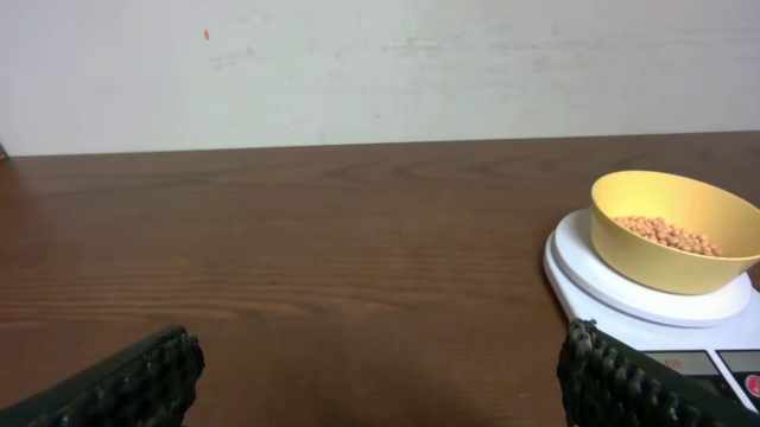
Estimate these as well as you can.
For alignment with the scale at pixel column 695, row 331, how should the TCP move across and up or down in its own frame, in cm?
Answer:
21.7cm right and 11.7cm down
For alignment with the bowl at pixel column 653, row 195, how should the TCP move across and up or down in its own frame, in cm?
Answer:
23.8cm right and 6.1cm down
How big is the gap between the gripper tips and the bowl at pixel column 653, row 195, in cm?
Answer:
~34.2cm
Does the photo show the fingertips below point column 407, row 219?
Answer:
yes
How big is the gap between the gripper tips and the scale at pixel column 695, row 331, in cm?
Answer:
~27.9cm
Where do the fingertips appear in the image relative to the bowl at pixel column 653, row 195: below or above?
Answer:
below
